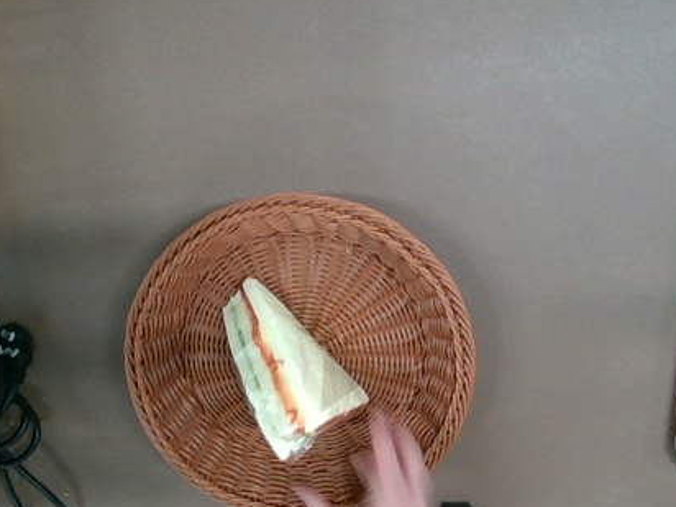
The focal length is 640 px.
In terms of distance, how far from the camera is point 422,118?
53.8cm

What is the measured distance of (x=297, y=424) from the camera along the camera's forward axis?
467mm

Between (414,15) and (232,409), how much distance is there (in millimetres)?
376

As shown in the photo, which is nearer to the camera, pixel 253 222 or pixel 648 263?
pixel 253 222

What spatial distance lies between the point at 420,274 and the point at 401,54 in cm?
17.9

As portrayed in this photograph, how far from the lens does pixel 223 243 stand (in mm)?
537

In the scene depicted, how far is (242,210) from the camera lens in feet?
1.653

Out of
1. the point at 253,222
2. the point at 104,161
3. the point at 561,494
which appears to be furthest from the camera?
the point at 561,494

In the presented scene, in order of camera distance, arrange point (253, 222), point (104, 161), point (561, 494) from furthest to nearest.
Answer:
point (561, 494)
point (104, 161)
point (253, 222)

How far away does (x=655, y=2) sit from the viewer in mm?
514

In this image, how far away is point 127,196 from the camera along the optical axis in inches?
22.03

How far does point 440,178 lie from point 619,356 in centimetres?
23.3

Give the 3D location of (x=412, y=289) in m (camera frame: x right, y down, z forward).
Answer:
(0.064, 0.031, 0.543)

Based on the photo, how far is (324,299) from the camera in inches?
22.06

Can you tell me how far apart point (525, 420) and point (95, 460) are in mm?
420

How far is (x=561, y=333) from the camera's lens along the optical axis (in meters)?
0.571

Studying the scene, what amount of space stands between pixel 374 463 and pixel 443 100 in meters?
0.306

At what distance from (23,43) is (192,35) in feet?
0.466

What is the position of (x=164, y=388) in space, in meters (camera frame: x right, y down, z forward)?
(-0.153, 0.119, 0.555)

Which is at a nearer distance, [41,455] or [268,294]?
[268,294]

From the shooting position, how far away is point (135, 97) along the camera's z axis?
0.543m

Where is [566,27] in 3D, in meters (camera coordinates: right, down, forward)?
(0.182, -0.180, 0.520)

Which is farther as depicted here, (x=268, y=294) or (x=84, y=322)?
(x=84, y=322)
